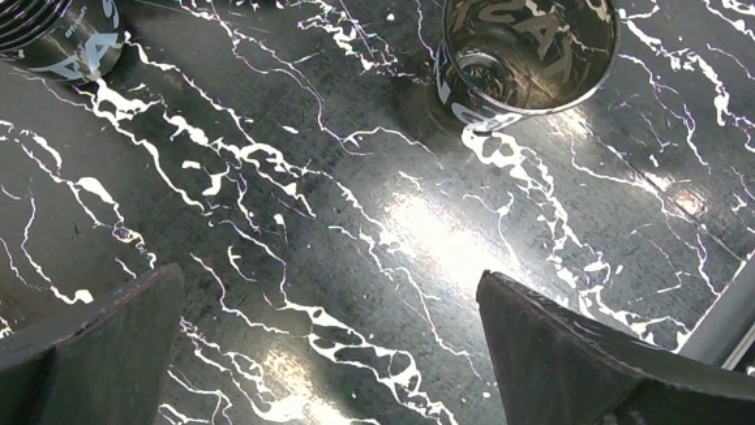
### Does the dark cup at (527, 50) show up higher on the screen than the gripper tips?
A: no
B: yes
B

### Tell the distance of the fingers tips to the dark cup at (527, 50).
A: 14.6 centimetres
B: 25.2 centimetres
B

